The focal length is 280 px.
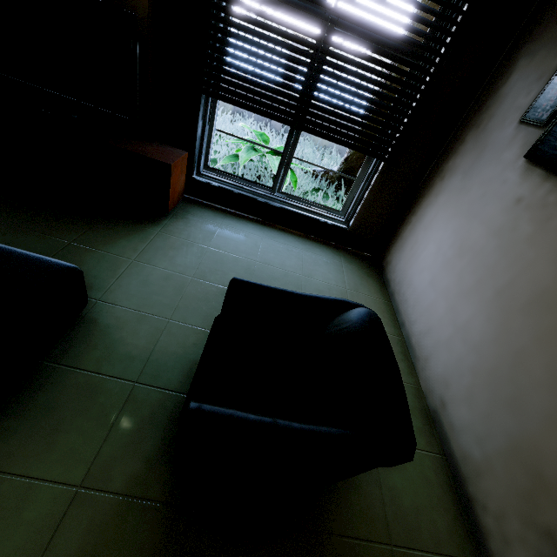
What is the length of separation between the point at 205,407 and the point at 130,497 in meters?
0.71

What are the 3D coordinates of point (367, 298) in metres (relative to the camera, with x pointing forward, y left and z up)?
(2.94, -0.94, -0.22)

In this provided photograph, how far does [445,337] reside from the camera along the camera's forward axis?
2.15m

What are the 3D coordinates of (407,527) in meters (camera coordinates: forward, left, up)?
(1.47, -0.68, -1.31)

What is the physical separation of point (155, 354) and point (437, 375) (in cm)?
204

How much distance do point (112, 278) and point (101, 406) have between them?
3.24 ft

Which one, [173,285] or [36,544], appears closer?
[36,544]

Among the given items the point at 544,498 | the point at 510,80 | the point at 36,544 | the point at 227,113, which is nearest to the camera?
the point at 36,544

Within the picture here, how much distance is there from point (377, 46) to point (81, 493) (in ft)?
12.0

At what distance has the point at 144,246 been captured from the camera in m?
2.50

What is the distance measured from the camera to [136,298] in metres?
2.04

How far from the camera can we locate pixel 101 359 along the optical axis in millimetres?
1641

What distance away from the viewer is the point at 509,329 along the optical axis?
168 cm

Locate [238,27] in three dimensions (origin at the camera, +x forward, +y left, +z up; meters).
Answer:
(2.40, 0.34, 2.16)

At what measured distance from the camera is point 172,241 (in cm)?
267

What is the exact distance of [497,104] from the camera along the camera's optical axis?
2342 millimetres

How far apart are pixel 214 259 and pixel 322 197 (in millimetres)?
3583

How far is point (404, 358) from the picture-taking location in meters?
2.43

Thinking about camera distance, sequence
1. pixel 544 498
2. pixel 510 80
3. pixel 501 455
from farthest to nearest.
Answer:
1. pixel 510 80
2. pixel 501 455
3. pixel 544 498

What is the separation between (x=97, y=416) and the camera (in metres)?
1.42

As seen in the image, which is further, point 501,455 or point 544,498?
point 501,455

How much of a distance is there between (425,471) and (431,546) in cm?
36

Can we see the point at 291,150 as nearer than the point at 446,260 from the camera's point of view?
No
